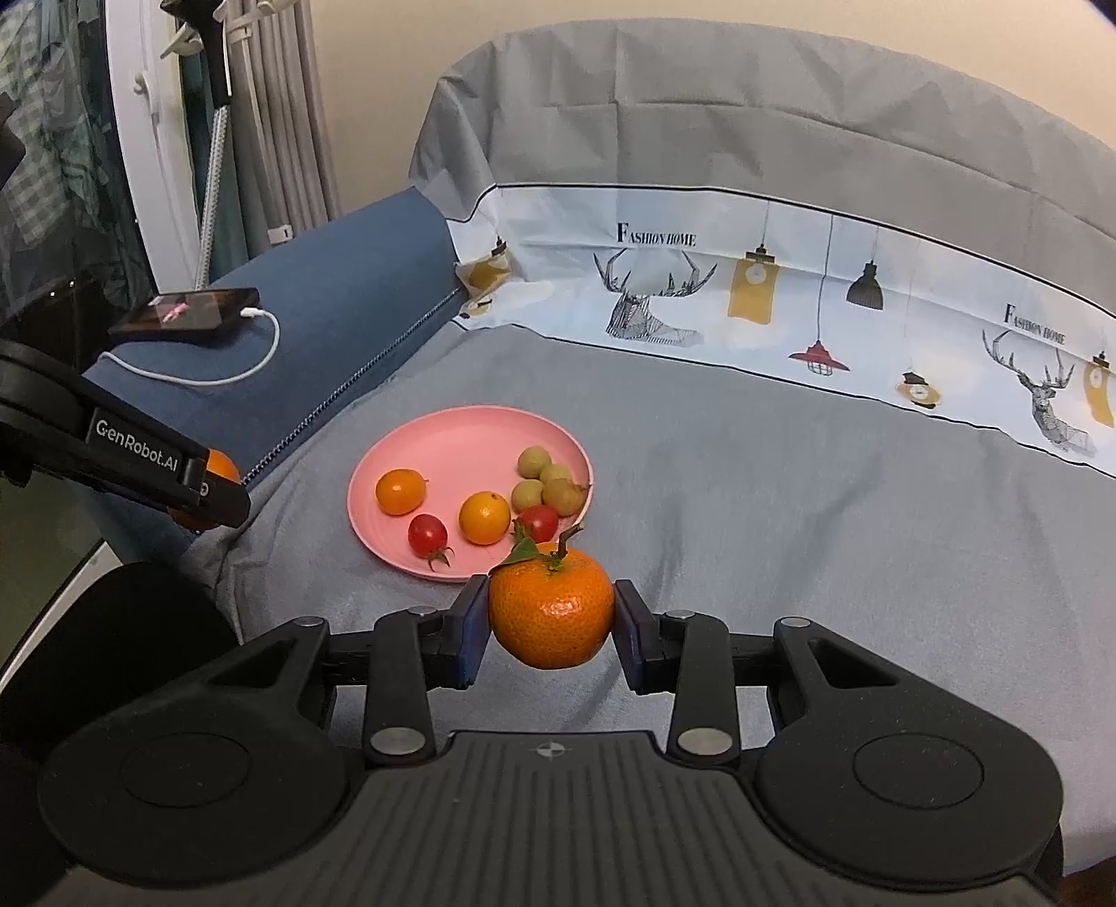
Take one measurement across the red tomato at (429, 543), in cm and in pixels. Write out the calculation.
True span: about 3.6 cm
Edge pixels: (422, 513), (434, 561)
Apparent span = sqrt((434 - 422)^2 + (561 - 513)^2) = 49 px
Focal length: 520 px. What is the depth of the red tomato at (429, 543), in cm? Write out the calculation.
Depth = focal length * true span / apparent span = 520 * 3.6 / 49 = 38.2 cm
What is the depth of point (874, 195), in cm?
53.8
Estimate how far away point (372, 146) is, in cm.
92.5
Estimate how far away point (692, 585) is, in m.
0.354
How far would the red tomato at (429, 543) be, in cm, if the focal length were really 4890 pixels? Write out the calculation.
Depth = focal length * true span / apparent span = 4890 * 3.6 / 49 = 359.3 cm
